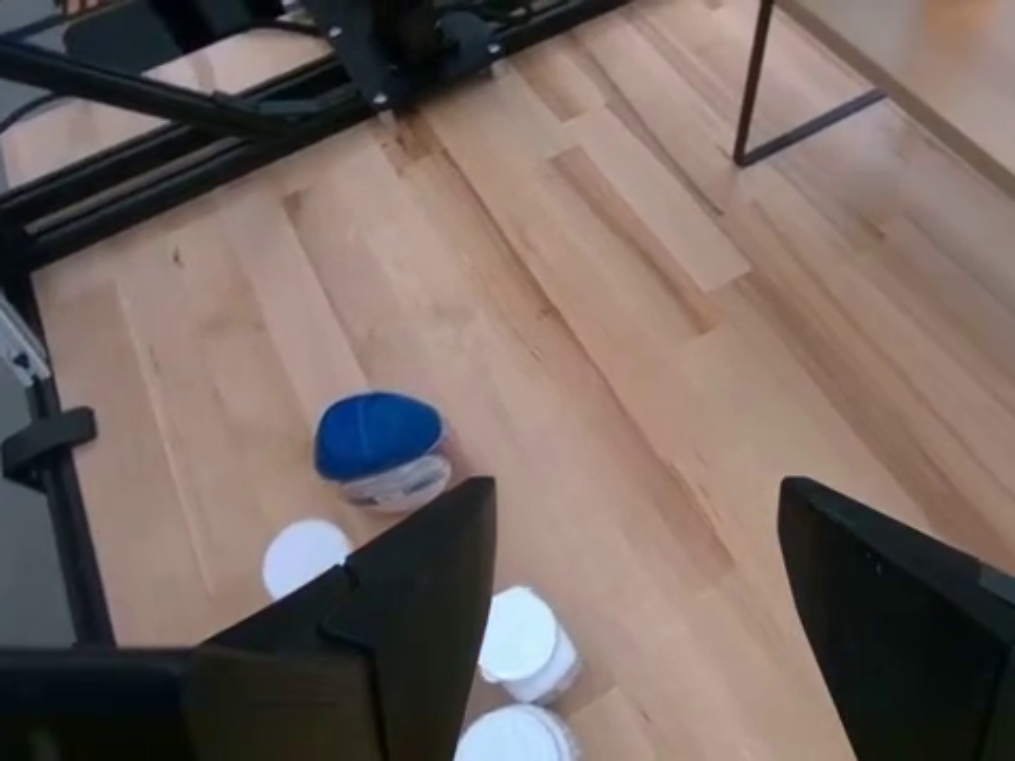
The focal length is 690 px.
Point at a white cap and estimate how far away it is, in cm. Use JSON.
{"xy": [311, 548], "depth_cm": 35.1}
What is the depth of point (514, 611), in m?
0.313
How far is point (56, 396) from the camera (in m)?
0.485
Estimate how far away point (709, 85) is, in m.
0.585
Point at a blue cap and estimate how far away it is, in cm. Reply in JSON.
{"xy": [377, 425], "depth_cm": 35.1}
